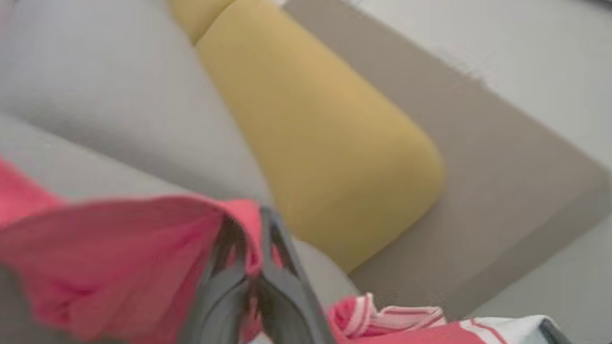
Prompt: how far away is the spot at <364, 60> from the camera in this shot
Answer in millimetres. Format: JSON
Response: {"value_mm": 1345}

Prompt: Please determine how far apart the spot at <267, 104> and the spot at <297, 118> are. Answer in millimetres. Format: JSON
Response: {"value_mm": 138}

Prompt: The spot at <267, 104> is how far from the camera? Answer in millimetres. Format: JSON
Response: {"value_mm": 1108}

